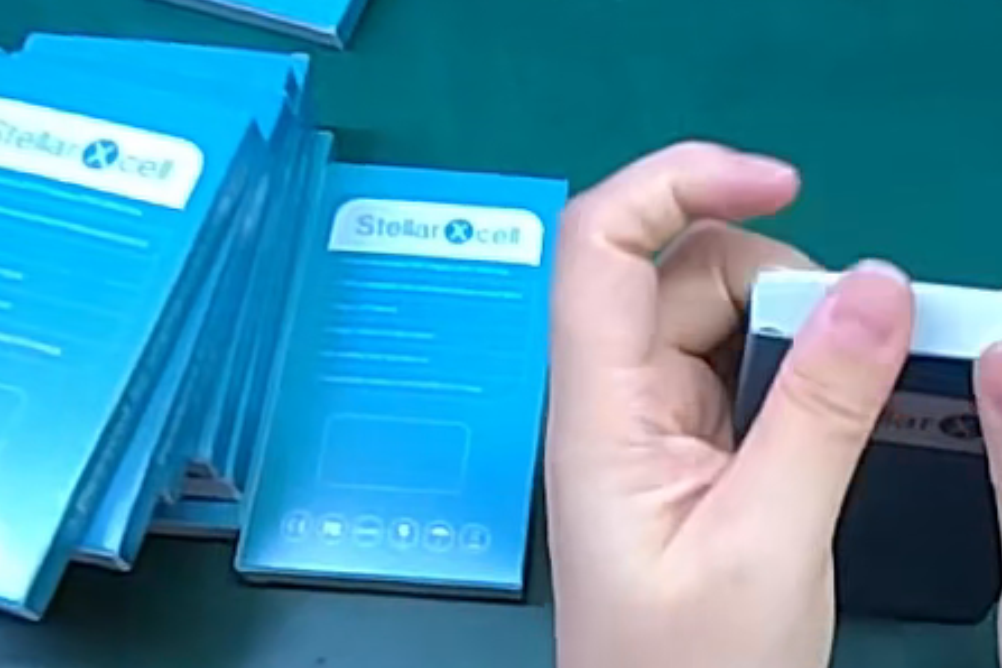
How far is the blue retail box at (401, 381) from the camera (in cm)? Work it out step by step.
Edge pixels: (426, 169), (377, 589)
Physical size ≈ 12.5 cm
Size in pixels = √((426 − 377)² + (589 − 169)²) = 423 px
Focal length ≈ 1280 px
Depth = focal length × physical size / size in pixels = 1280 × 12.5 / 423 = 37.8 cm
